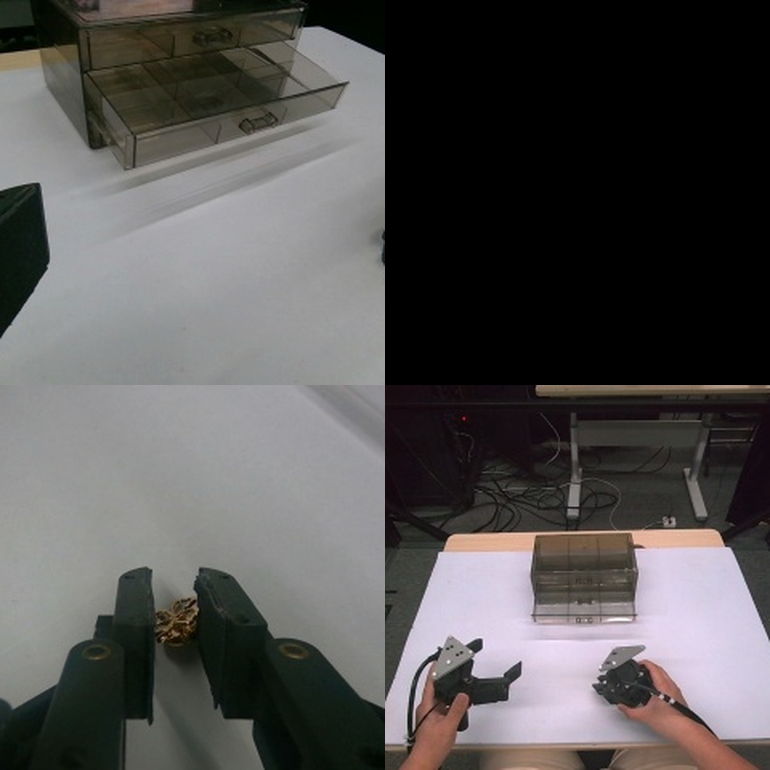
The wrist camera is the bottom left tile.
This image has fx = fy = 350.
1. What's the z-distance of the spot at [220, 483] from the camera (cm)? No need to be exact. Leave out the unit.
14
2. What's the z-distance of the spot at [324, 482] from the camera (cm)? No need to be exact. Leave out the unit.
14
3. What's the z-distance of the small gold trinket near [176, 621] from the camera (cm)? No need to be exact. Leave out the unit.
9
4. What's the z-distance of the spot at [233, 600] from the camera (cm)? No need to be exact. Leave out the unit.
8
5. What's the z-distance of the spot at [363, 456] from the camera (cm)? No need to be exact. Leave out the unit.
15
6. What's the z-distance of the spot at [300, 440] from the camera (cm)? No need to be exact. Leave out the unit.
15
